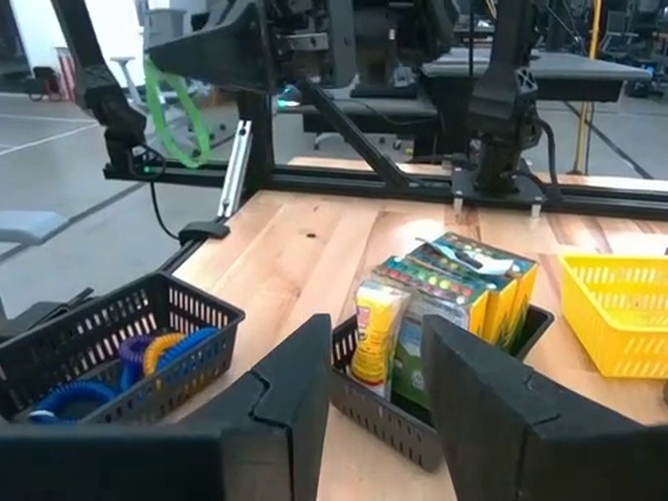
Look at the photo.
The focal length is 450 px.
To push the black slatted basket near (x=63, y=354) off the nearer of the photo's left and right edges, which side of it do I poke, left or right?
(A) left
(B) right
(B)

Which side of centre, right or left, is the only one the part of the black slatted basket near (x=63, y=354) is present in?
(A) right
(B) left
(B)

